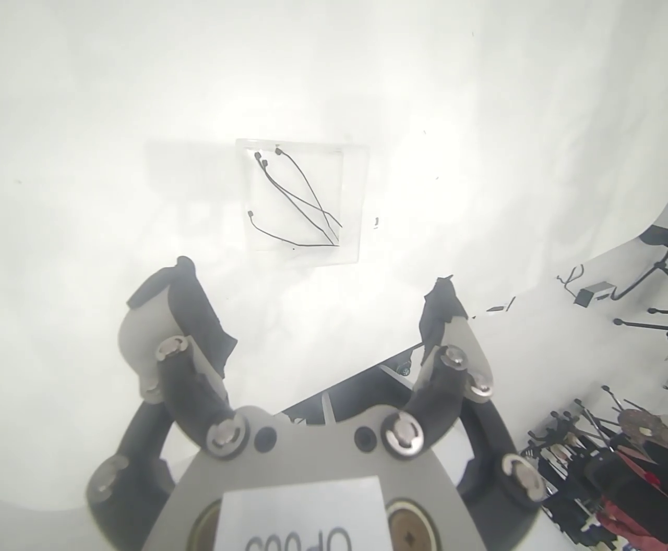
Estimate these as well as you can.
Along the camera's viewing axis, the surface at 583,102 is 0.26 m out.
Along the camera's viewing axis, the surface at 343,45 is 0.17 m out.
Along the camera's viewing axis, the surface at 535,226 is 0.31 m out.
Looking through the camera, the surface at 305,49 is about 0.17 m away.
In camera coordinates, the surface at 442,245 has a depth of 0.28 m.
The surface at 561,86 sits 0.24 m from the camera.
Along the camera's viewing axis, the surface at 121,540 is 0.05 m out.
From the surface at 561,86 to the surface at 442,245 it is 0.19 m.
